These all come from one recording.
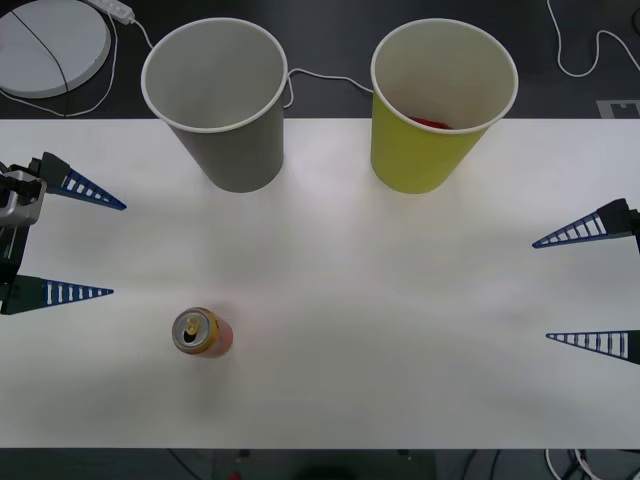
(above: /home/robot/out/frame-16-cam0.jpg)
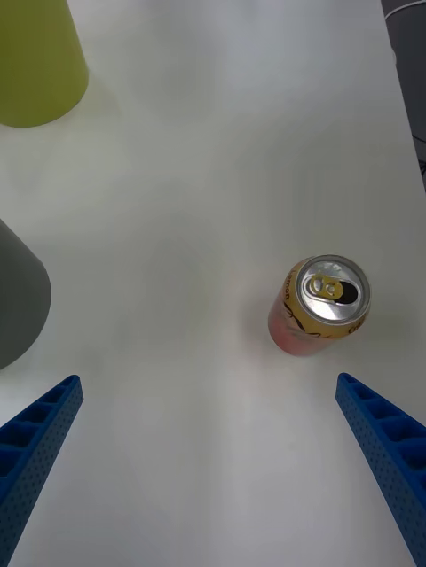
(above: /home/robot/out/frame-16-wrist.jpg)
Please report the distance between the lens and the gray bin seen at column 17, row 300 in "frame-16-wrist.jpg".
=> Approx. 320 millimetres.
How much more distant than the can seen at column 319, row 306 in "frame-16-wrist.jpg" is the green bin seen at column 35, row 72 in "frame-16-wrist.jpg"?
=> Approx. 162 millimetres.
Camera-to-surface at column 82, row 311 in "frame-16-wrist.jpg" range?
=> Approx. 381 millimetres.
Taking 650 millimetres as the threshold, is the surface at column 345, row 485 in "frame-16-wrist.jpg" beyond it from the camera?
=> No.
